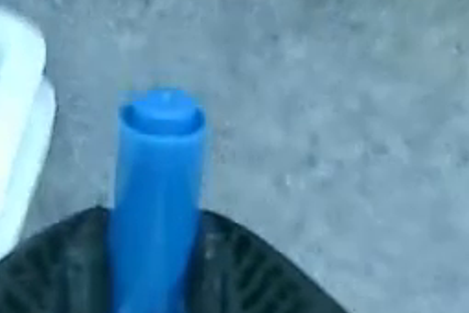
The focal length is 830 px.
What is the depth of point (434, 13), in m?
0.230
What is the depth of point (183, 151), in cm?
11.6
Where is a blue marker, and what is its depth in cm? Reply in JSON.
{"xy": [162, 122], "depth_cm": 11.4}
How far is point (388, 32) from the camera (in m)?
0.230
